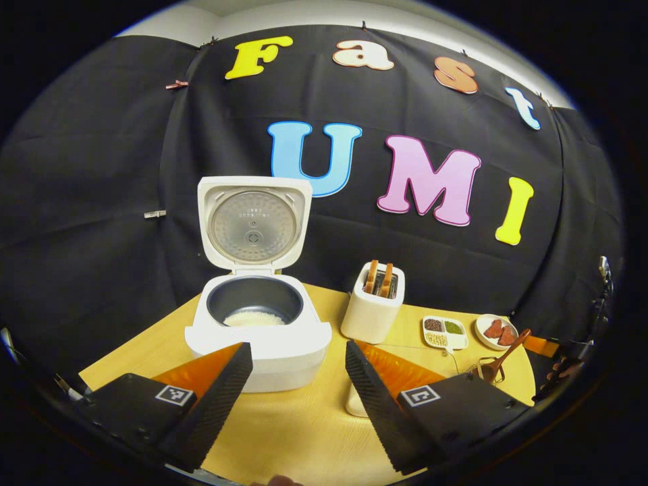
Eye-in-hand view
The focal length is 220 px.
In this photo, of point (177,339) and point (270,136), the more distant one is point (270,136).
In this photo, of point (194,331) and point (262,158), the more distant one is point (262,158).
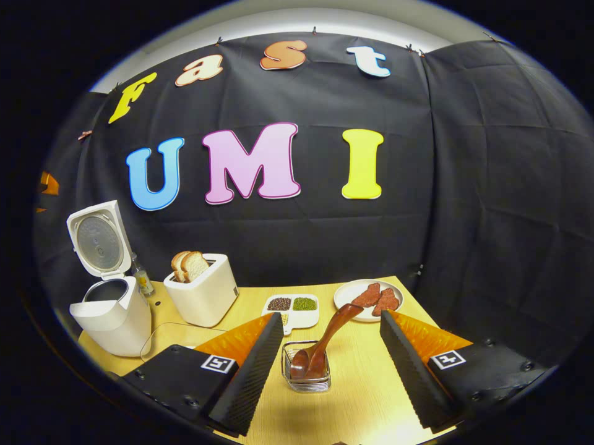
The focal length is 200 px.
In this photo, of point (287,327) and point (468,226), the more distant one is point (468,226).
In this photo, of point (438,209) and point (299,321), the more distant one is point (438,209).
